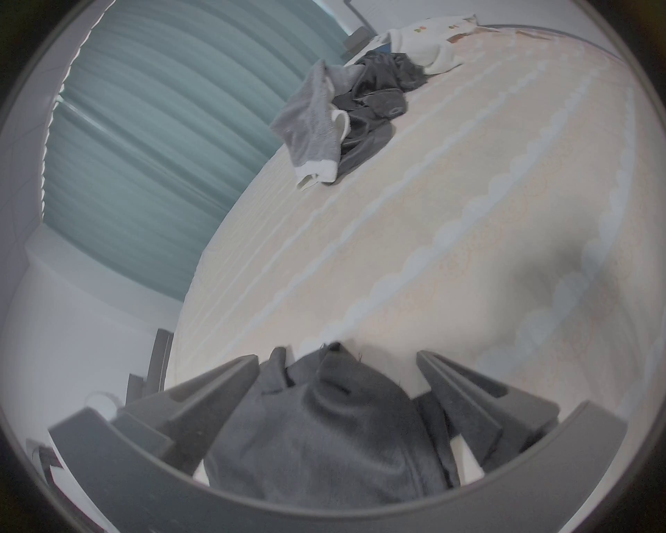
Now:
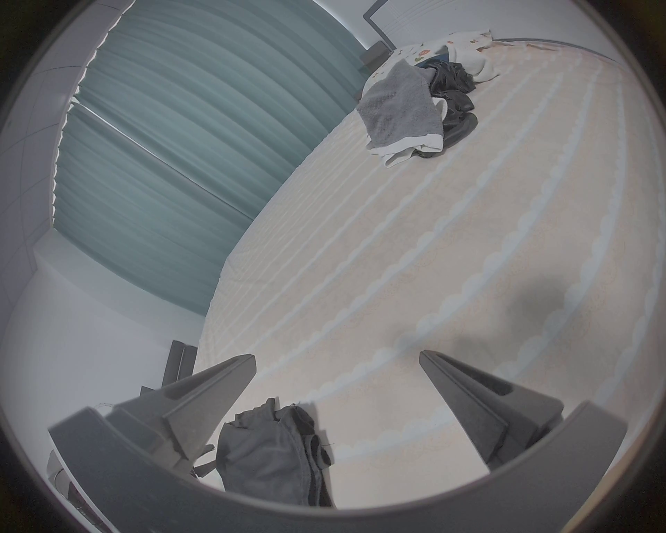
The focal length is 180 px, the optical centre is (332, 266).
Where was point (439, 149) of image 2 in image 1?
[331, 179]
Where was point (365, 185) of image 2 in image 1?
[280, 209]
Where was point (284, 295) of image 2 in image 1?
[214, 310]
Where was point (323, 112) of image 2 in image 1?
hidden
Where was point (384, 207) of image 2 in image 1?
[276, 244]
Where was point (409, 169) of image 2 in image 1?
[308, 198]
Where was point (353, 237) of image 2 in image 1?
[253, 270]
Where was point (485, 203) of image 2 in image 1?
[333, 268]
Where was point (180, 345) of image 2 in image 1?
[165, 333]
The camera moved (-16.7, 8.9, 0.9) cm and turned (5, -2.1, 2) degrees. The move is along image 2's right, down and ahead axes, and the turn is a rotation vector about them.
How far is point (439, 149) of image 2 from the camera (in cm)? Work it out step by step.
Match in image 1: (331, 179)
Lens distortion: too large to triangulate
Estimated depth ≈ 22.9 cm
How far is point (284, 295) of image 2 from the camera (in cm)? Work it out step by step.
Match in image 1: (214, 310)
Lens distortion: too large to triangulate
Estimated depth ≈ 37.7 cm
